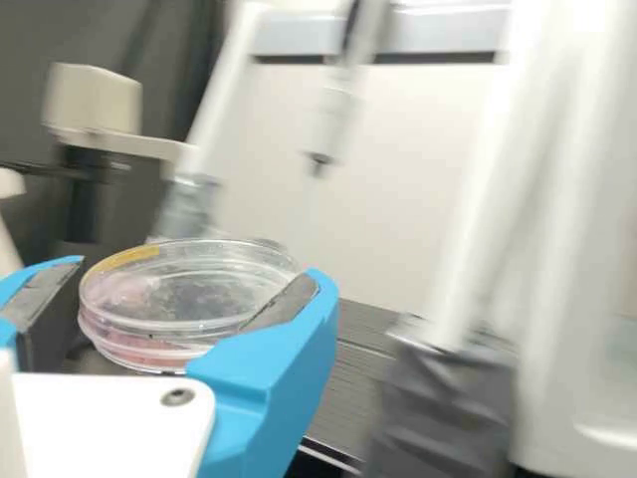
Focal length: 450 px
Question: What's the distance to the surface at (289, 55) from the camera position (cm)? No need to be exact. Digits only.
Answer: 44

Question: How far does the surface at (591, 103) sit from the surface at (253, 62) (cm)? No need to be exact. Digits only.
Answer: 31

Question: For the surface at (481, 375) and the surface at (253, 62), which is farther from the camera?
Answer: surface at (253, 62)

